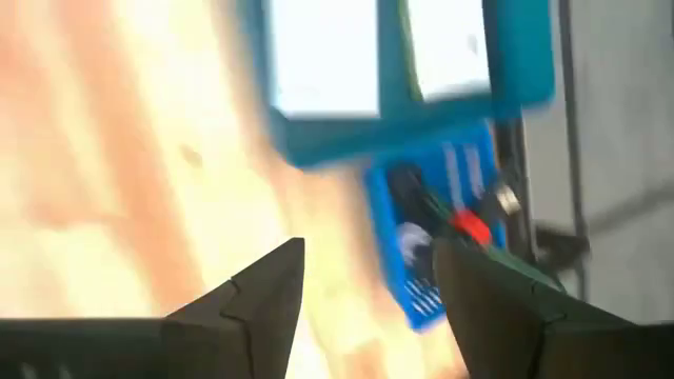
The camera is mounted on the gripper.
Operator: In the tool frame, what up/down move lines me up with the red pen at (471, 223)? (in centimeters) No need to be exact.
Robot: down 7
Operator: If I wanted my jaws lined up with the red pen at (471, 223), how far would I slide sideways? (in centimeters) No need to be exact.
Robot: right 10
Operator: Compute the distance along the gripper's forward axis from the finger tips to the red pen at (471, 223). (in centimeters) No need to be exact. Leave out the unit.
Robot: 16
